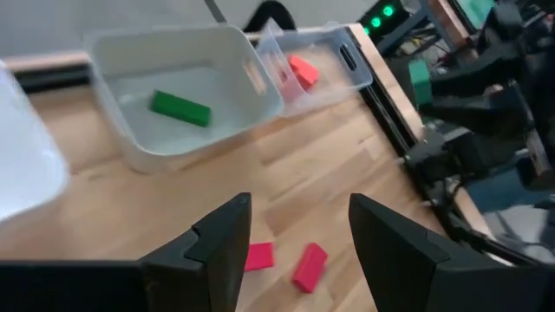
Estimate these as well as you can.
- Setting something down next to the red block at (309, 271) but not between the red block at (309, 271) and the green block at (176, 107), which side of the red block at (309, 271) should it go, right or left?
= right
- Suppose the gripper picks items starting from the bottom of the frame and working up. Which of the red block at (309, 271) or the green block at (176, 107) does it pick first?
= the red block
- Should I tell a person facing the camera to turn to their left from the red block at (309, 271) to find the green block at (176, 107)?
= no
